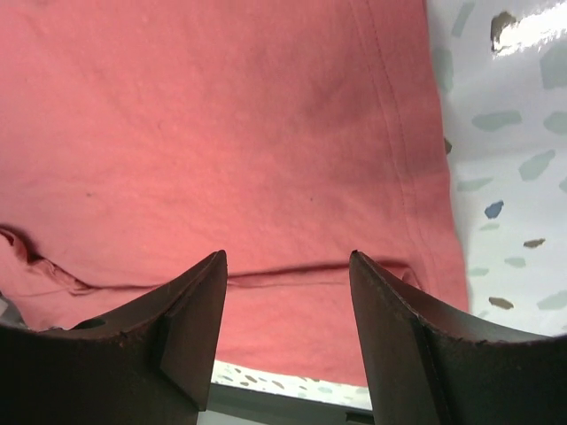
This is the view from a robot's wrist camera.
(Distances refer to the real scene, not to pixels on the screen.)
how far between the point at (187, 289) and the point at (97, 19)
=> Around 14.3 cm.
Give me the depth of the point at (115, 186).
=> Close to 25.0 cm.
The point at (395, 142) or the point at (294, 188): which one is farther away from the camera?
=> The point at (294, 188) is the farther one.
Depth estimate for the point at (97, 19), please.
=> I'd estimate 16.2 cm.
